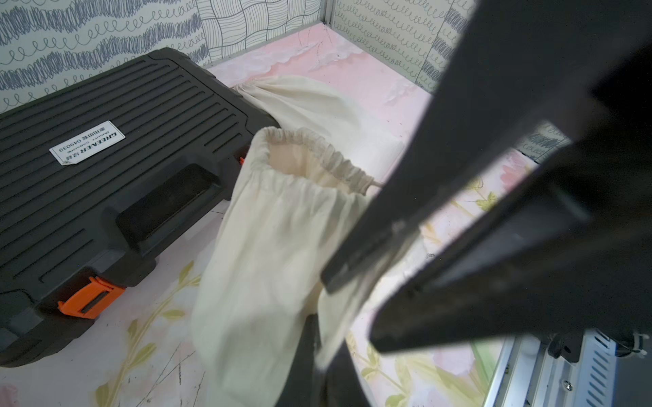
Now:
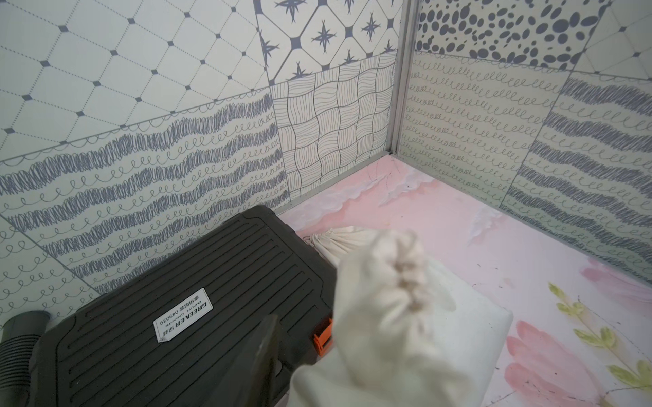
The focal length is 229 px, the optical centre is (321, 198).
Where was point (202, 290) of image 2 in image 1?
[108, 122]
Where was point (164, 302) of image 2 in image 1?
[60, 132]
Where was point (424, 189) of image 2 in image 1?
[353, 59]
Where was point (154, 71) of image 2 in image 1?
out of view
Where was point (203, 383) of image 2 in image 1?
[128, 191]
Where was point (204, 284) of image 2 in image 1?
[111, 117]
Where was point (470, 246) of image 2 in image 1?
[384, 108]
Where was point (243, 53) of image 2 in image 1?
out of view
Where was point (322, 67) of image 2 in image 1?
out of view
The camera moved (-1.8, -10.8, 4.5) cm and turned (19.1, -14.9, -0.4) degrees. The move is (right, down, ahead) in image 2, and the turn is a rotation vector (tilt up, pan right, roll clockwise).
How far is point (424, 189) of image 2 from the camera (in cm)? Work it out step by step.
In image 1: (353, 59)
Lens distortion: small, but non-square pixels can throw off triangulation
Depth by eye ≈ 59.0 cm
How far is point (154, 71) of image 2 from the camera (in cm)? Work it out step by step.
In image 1: out of view, so can't triangulate
Depth by eye ≈ 32.7 cm
